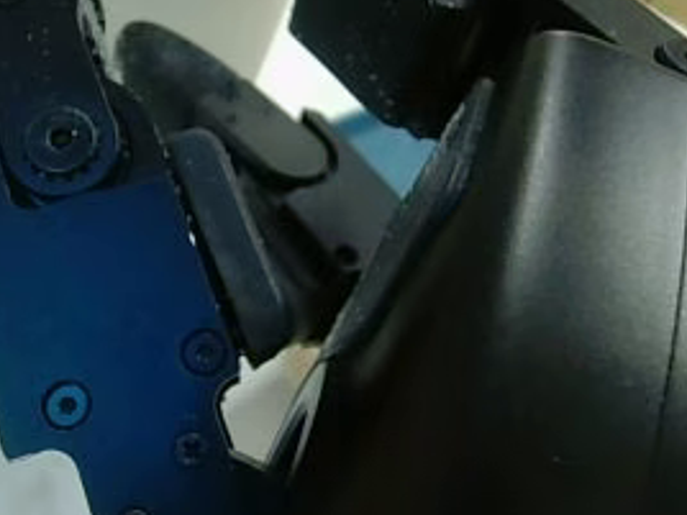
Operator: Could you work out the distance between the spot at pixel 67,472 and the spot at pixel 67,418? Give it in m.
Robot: distance from the spot at pixel 67,472 to the spot at pixel 67,418 is roughly 0.142 m
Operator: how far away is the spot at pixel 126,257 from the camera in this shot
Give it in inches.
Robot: The spot at pixel 126,257 is at a depth of 2.9 in.
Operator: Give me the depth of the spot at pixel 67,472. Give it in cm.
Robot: The distance between the lens and the spot at pixel 67,472 is 19.9 cm.
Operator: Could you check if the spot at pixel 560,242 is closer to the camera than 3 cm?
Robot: no
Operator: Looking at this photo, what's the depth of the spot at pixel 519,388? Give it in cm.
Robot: The z-distance from the camera to the spot at pixel 519,388 is 5.6 cm.
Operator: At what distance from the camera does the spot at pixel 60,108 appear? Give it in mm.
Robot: Looking through the camera, the spot at pixel 60,108 is about 73 mm away.
